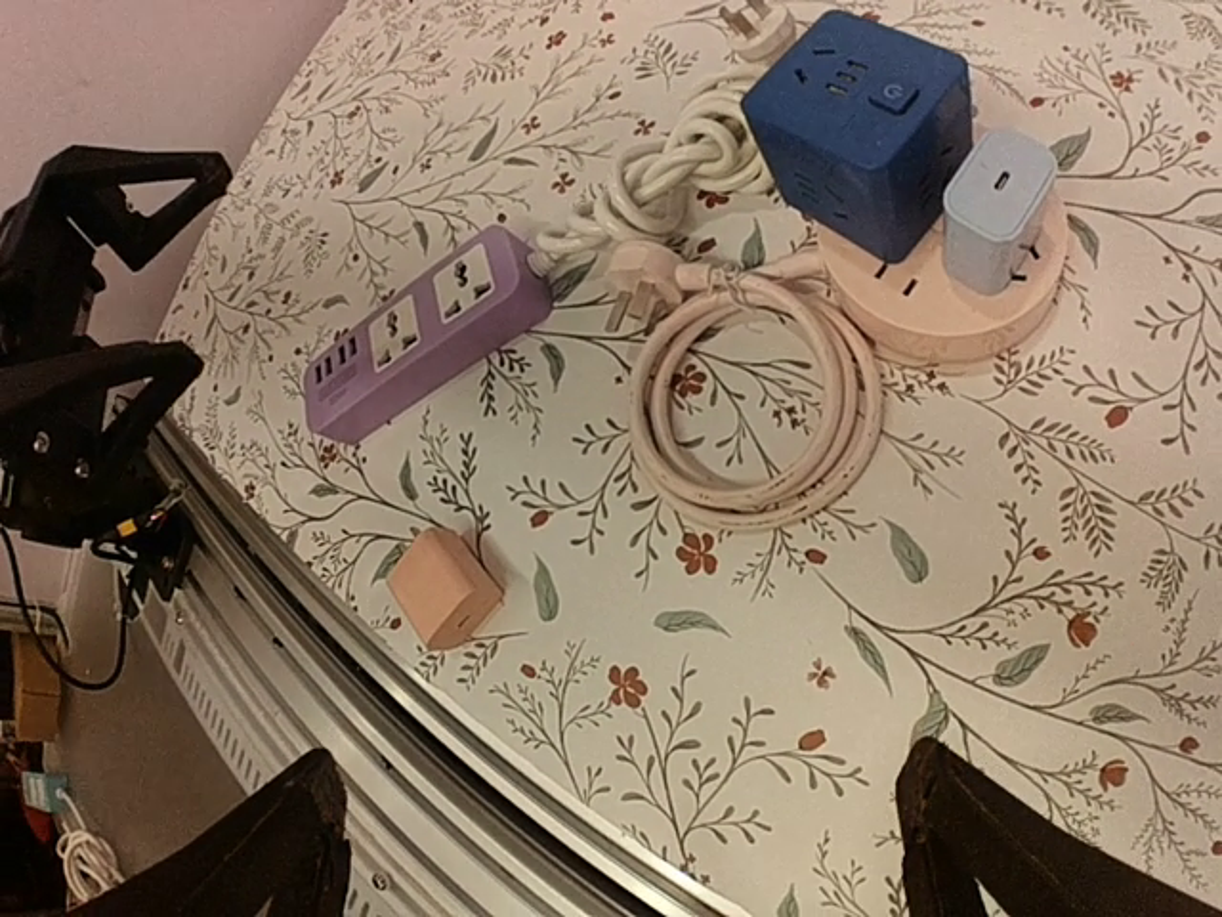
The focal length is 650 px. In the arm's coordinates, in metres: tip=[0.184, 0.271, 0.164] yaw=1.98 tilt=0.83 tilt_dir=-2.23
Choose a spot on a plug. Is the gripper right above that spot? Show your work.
Plug: at (642, 266)
Where the gripper would land: (811, 692)
Gap right in the picture ~ -0.047 m
Gap up in the picture ~ 0.169 m
Picture right, in the arm's axes = (cos(yaw), sin(yaw)) = (cos(1.98), sin(1.98)) = (-0.398, 0.917)
Picture up, in the arm's axes = (-sin(yaw), cos(yaw)) = (-0.917, -0.398)
Move = gap right * picture right + gap up * picture up = -0.047 * (-0.398, 0.917) + 0.169 * (-0.917, -0.398) = (-0.136, -0.110) m
Target = tip + move = (0.184, 0.271) + (-0.136, -0.110) = (0.048, 0.161) m
Length of the move = sqrt((-0.136)**2 + (-0.110)**2) = 0.175 m
Lined up (within 0.02 m)? 0.175 >= 0.02, so no
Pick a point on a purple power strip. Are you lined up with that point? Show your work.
Purple power strip: at (482, 297)
Where the gripper would land: (811, 692)
Gap right in the picture ~ -0.134 m
Gap up in the picture ~ 0.182 m
Picture right, in the arm's axes = (cos(yaw), sin(yaw)) = (cos(1.98), sin(1.98)) = (-0.398, 0.917)
Picture up, in the arm's axes = (-sin(yaw), cos(yaw)) = (-0.917, -0.398)
Move = gap right * picture right + gap up * picture up = -0.134 * (-0.398, 0.917) + 0.182 * (-0.917, -0.398) = (-0.114, -0.195) m
Target = tip + move = (0.184, 0.271) + (-0.114, -0.195) = (0.070, 0.076) m
Length of the move = sqrt((-0.114)**2 + (-0.195)**2) = 0.226 m
Lined up (within 0.02 m)? 0.226 >= 0.02, so no
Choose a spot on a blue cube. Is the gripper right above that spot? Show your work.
Blue cube: at (860, 119)
Where the gripper would land: (811, 692)
Gap right in the picture ~ 0.052 m
Gap up in the picture ~ 0.169 m
Picture right, in the arm's axes = (cos(yaw), sin(yaw)) = (cos(1.98), sin(1.98)) = (-0.398, 0.917)
Picture up, in the arm's axes = (-sin(yaw), cos(yaw)) = (-0.917, -0.398)
Move = gap right * picture right + gap up * picture up = 0.052 * (-0.398, 0.917) + 0.169 * (-0.917, -0.398) = (-0.176, -0.020) m
Target = tip + move = (0.184, 0.271) + (-0.176, -0.020) = (0.008, 0.251) m
Length of the move = sqrt((-0.176)**2 + (-0.020)**2) = 0.177 m
Lined up (within 0.02 m)? 0.177 >= 0.02, so no
